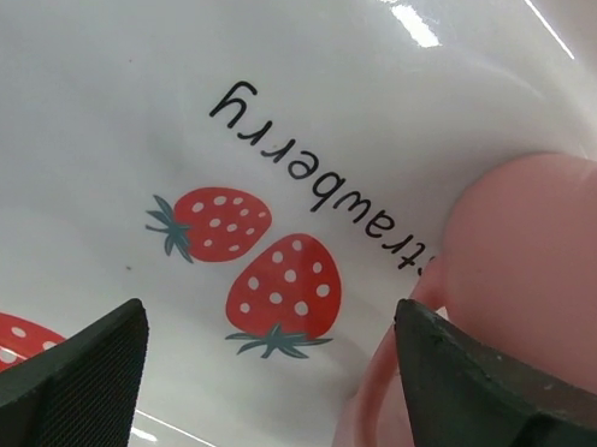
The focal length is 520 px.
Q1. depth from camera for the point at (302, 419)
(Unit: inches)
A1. That's 9.8 inches.

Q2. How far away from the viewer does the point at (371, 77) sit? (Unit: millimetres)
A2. Somewhere near 164 millimetres.

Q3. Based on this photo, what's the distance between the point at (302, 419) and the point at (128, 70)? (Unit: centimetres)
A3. roughly 17.9 centimetres

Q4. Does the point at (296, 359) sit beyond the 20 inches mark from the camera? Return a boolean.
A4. False

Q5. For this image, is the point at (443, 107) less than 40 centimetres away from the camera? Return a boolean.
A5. True

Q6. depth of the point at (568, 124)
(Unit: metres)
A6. About 0.177 metres.

